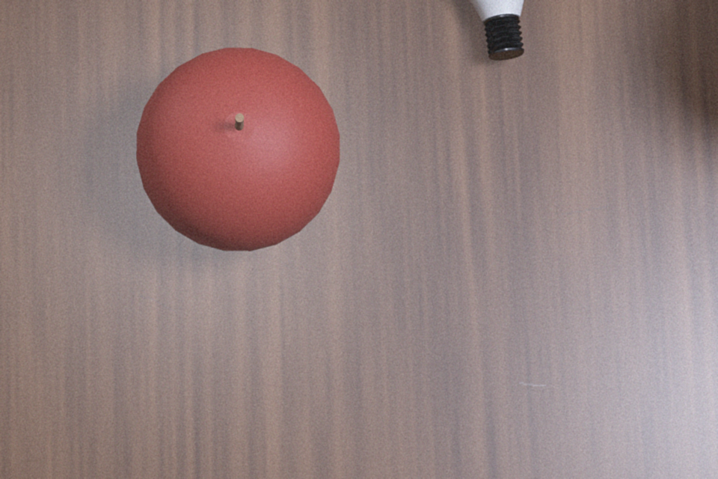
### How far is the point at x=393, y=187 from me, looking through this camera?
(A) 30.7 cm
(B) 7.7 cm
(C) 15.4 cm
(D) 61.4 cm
(D)

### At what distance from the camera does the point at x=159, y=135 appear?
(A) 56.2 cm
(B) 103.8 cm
(A)

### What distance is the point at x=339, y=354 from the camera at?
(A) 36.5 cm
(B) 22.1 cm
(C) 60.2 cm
(C)

